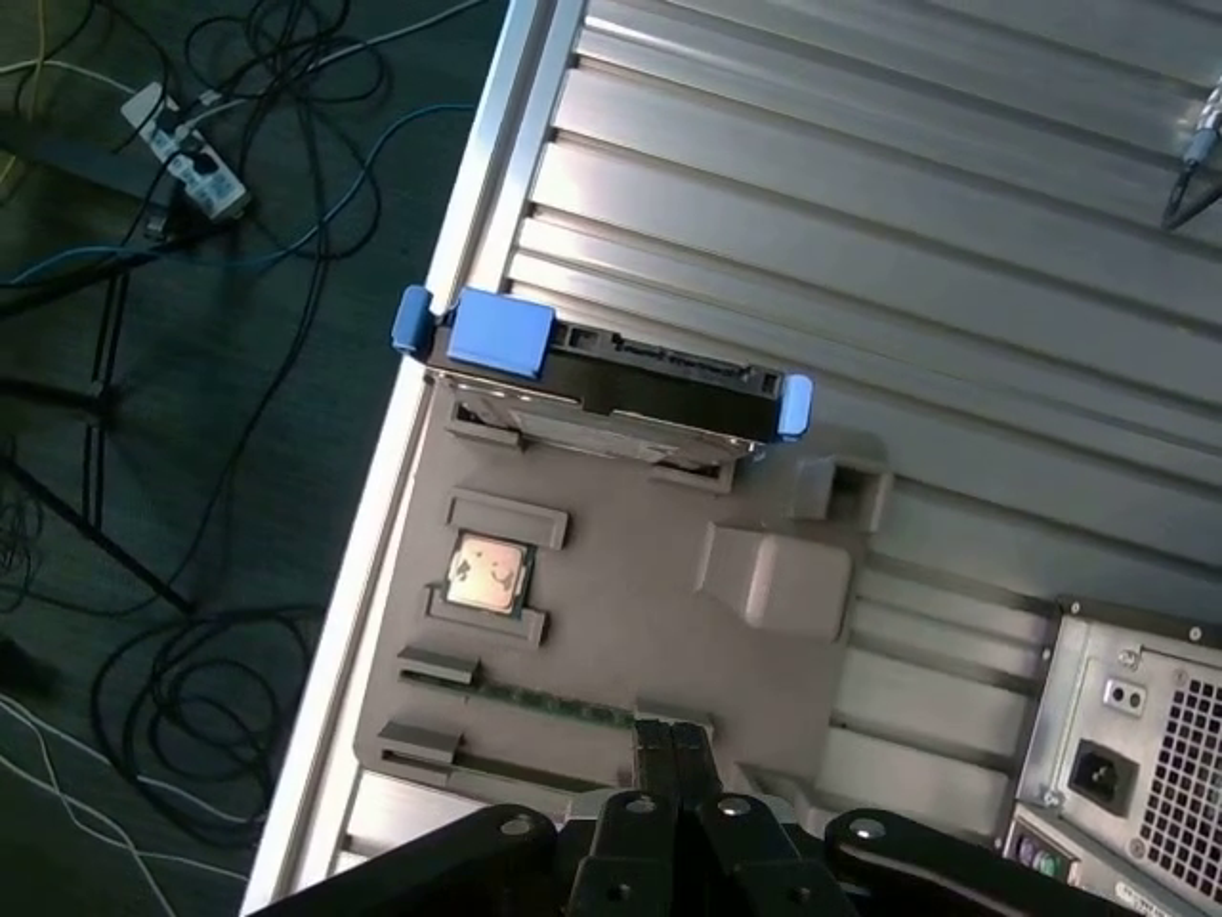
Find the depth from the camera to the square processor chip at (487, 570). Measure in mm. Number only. 351
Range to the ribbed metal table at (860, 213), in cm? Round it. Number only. 38
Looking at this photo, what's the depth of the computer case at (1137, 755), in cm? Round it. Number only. 31
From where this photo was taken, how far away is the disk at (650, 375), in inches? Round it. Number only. 8
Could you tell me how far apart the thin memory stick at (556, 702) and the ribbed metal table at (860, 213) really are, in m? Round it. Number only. 0.28
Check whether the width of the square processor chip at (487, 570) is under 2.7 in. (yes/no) yes
